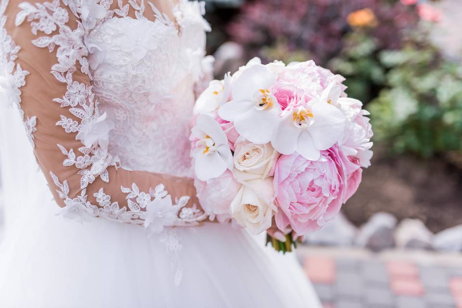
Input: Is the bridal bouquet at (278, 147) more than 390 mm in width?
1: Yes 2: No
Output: 2
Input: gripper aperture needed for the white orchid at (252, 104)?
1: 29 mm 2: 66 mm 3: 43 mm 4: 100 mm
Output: 4
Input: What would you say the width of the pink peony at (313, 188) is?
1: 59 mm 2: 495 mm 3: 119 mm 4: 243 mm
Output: 3
